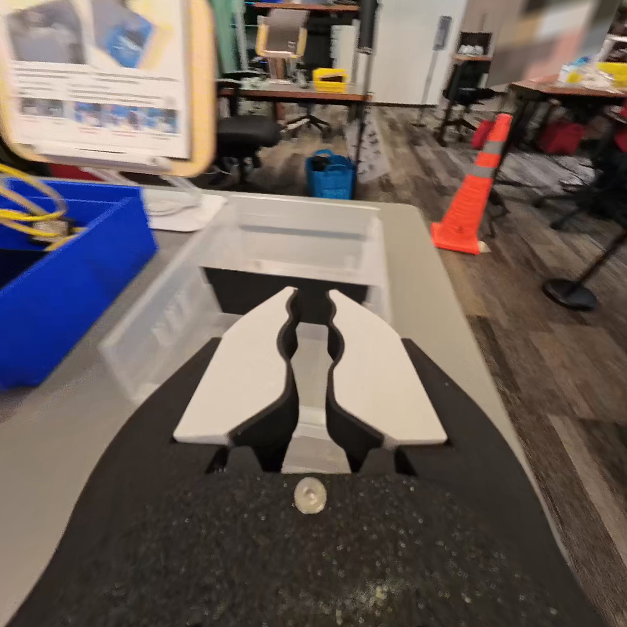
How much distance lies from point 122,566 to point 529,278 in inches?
80.04

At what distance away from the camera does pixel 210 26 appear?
35.3 centimetres

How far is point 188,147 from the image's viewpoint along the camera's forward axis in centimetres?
39.1

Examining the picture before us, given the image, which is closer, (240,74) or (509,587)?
(509,587)

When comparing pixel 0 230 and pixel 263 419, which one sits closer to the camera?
pixel 263 419

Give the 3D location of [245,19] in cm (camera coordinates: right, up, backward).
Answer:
(-121.7, 528.8, -472.5)

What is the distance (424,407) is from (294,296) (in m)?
0.069

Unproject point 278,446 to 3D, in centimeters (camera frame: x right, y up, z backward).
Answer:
(-3.2, -12.2, -24.1)

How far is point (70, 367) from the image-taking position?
0.963 feet

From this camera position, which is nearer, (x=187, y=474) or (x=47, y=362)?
(x=187, y=474)

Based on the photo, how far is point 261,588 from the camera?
0.127ft

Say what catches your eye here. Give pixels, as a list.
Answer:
- clear bin (298, 237)

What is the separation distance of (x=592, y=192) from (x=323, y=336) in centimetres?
321.4

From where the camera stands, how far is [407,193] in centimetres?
239.0

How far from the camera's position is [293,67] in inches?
77.36

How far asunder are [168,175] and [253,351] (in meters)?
0.447

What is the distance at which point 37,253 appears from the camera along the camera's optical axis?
1.017ft

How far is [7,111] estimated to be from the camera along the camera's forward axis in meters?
0.405
